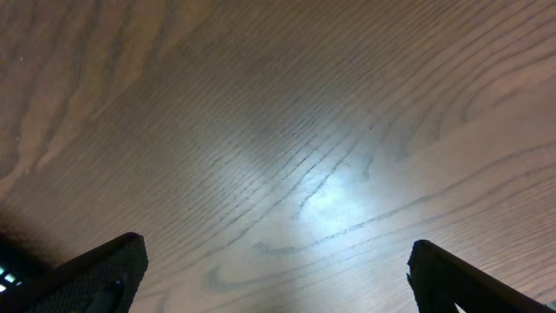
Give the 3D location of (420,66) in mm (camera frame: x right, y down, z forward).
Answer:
(105, -64, 202)

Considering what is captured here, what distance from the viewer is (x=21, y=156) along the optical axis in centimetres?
23.8

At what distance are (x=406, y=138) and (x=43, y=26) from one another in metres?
0.278

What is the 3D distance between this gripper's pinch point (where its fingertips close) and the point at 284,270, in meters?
0.220

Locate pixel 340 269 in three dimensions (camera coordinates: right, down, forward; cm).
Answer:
(6.9, 11.9, 29.5)

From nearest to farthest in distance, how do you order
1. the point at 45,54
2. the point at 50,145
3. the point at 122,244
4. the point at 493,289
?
1. the point at 493,289
2. the point at 122,244
3. the point at 45,54
4. the point at 50,145

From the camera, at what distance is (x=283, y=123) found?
0.730ft

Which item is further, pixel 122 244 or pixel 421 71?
pixel 421 71

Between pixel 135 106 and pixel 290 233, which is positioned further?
pixel 290 233

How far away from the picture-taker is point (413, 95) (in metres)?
0.212

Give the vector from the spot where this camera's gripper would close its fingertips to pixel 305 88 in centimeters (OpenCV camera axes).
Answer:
(2.2, -8.5, 11.5)

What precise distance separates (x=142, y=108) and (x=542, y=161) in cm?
33.2

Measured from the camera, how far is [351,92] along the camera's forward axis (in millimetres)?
211

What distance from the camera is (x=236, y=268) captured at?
296mm

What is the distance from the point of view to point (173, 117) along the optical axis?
221 mm

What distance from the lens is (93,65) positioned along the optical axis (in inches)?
8.00

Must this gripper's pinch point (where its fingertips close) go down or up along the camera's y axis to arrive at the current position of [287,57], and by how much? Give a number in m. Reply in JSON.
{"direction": "up", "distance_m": 0.104}

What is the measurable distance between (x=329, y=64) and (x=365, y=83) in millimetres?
30

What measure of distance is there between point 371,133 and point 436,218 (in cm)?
11.4

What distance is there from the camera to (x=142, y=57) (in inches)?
7.90

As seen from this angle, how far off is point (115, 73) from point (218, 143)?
90 mm

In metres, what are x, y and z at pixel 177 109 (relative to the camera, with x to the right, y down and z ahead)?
(-0.076, -0.035, 0.218)

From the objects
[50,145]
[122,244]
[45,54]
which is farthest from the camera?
[50,145]

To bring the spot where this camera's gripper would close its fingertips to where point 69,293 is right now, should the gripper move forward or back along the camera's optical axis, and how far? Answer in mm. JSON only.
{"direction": "back", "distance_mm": 31}

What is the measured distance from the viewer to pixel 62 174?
24.5 cm

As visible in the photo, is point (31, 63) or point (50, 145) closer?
point (31, 63)

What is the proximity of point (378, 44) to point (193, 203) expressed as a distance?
0.200m
